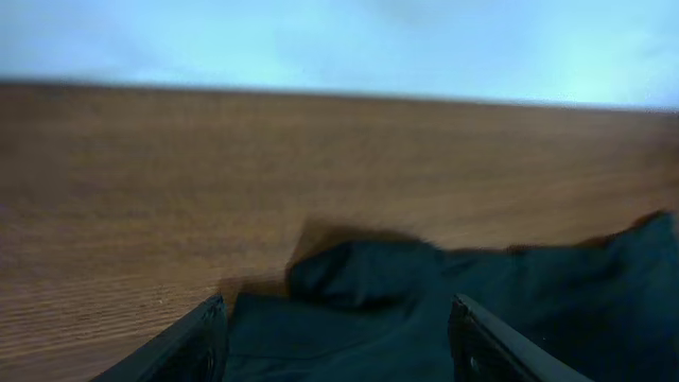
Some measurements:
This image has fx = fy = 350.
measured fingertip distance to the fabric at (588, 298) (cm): 34.9
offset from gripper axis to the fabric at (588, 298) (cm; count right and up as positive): 24.3, -16.9
